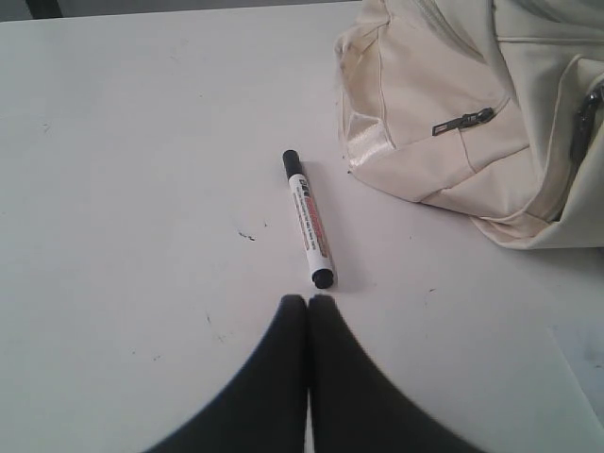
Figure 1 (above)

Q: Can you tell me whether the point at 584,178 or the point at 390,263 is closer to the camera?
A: the point at 584,178
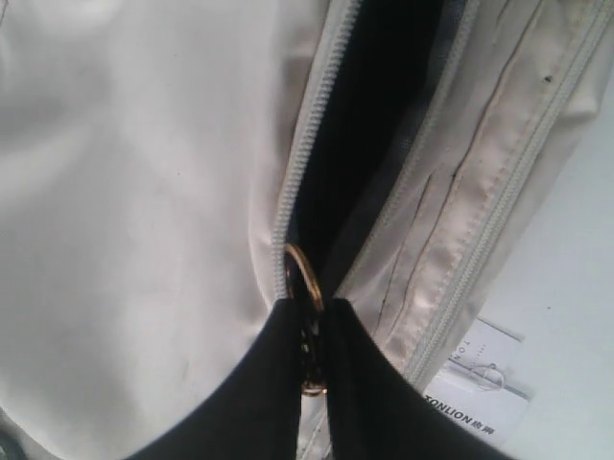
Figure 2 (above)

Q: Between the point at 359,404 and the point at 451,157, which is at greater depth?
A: the point at 451,157
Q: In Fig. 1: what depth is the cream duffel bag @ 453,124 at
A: 33.8 centimetres
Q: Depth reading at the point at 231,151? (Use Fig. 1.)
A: 42.4 centimetres
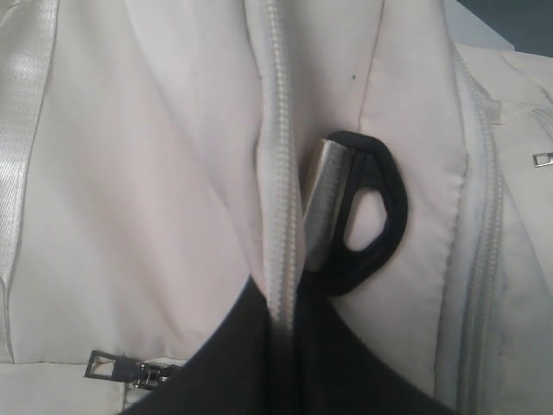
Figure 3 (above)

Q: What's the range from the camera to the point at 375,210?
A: 12.8 centimetres
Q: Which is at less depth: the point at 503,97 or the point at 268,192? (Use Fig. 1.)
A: the point at 503,97
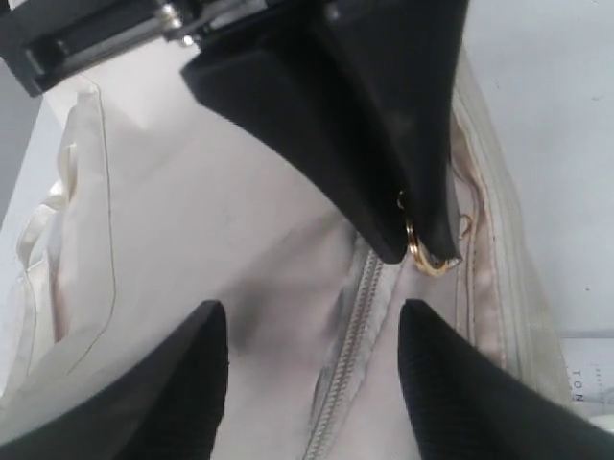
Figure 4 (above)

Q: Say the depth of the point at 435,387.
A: 8.9 centimetres
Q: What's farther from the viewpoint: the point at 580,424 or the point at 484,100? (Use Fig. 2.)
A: the point at 580,424
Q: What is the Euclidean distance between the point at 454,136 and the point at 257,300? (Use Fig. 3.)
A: 8.2 centimetres
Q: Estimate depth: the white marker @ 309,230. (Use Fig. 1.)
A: 32.8 centimetres
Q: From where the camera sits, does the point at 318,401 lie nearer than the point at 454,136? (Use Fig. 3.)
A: yes
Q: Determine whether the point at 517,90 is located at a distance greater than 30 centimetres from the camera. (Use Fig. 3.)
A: yes
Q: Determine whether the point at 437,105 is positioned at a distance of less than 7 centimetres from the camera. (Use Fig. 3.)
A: no
